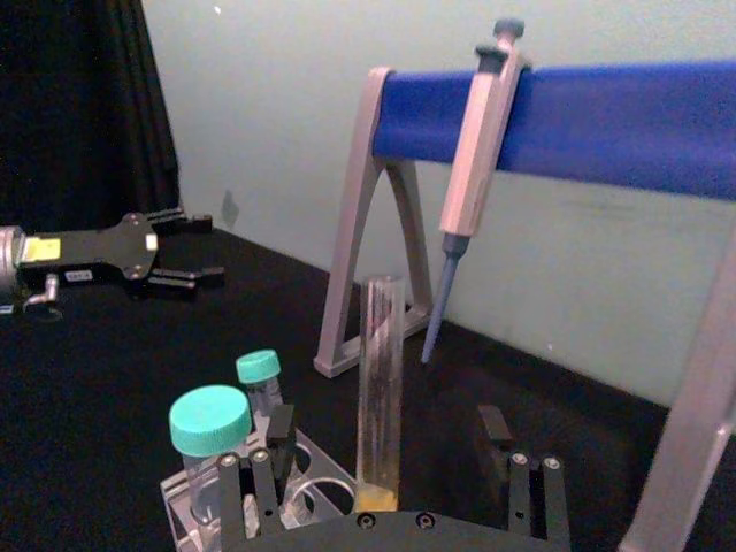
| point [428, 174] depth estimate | 50.5cm |
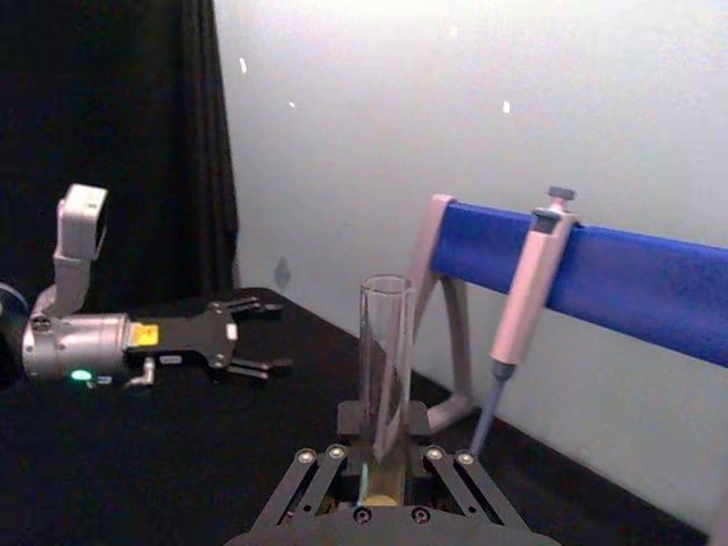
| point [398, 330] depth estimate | 12.3cm |
